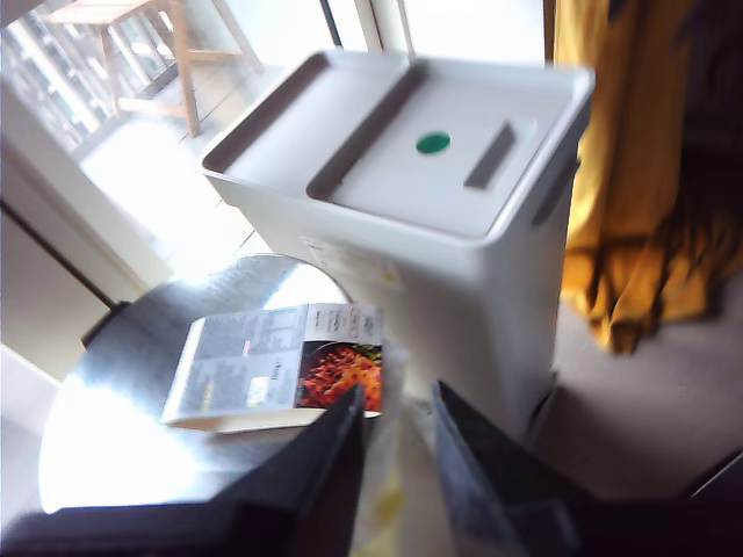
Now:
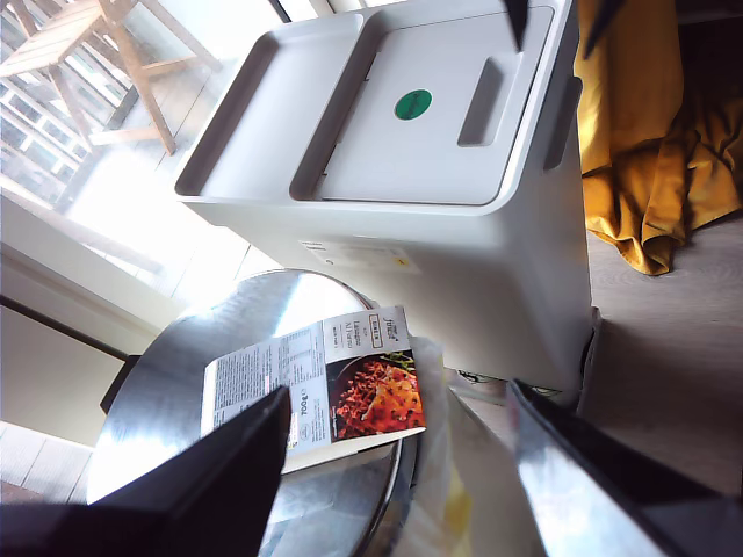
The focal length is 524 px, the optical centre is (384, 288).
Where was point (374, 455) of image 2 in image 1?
hidden
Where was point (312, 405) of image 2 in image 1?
[283, 373]
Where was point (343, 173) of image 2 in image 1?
[357, 185]
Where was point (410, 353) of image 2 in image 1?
[380, 349]
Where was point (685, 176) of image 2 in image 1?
[662, 274]
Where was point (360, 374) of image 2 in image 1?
[332, 356]
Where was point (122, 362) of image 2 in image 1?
[108, 308]
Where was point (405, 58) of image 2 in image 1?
[436, 102]
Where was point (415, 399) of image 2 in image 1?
[375, 388]
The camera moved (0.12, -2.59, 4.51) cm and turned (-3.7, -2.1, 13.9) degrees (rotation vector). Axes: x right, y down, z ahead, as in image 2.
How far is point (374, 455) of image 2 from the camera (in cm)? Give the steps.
Same point in image 1: hidden, so can't triangulate
Estimated depth ≈ 34.2 cm
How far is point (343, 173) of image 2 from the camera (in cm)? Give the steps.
Same point in image 1: (357, 185)
Lens distortion: small
Corrected for the turn = (357, 185) rotated by (3.7, 2.1, -13.9) degrees = (347, 157)
Shift in y = 157 - 173 = -16 px
Pixels from centre = 157 - 288 = -131 px
Depth = (focal length · move down - pixels from centre · move ahead) / shift = (524 · (-2.59) - (-131) · 4.51) / (-16) = (-1357.16 - (-590.81)) / (-16) = -766.35 / (-16) = 47.9 cm
